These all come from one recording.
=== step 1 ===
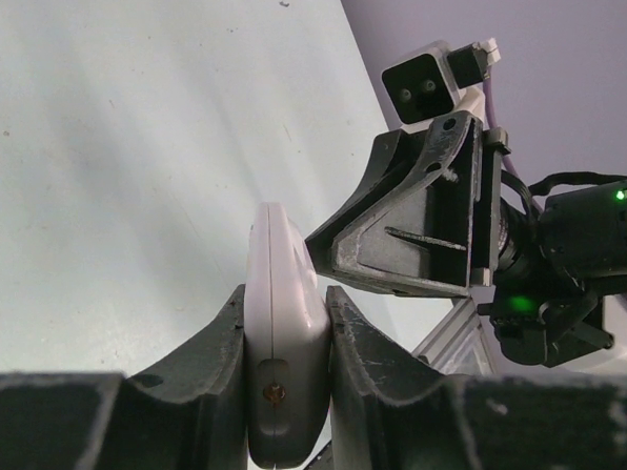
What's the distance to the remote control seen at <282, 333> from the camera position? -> 4.0 inches
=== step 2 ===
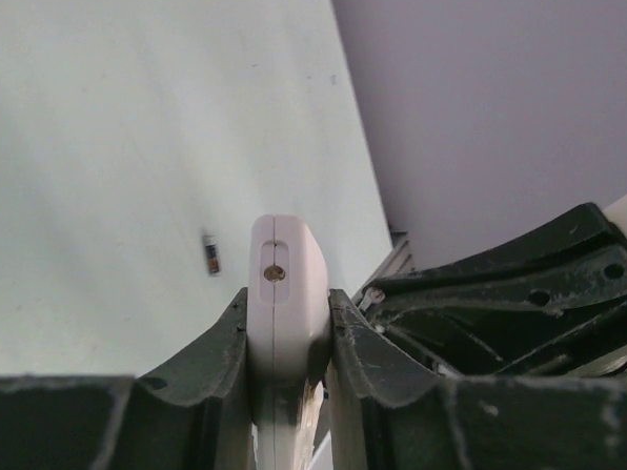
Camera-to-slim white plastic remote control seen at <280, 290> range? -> 4.3 inches
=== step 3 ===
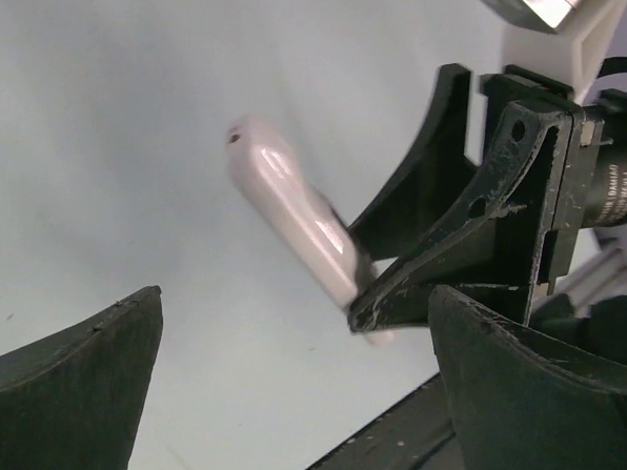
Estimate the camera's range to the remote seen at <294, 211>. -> 7.2 inches
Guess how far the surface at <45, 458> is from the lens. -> 3.1 inches
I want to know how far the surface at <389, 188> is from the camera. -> 9.5 inches
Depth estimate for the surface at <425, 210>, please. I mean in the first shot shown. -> 9.5 inches
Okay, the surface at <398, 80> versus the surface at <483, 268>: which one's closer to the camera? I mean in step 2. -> the surface at <483, 268>
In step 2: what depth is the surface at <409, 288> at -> 9.1 inches
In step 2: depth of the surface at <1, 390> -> 1.3 inches
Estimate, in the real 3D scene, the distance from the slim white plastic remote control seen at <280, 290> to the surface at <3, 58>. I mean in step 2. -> 12.7 inches
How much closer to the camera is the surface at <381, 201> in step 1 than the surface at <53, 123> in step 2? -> 4.5 inches
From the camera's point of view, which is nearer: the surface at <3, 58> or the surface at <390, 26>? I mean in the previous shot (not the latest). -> the surface at <3, 58>
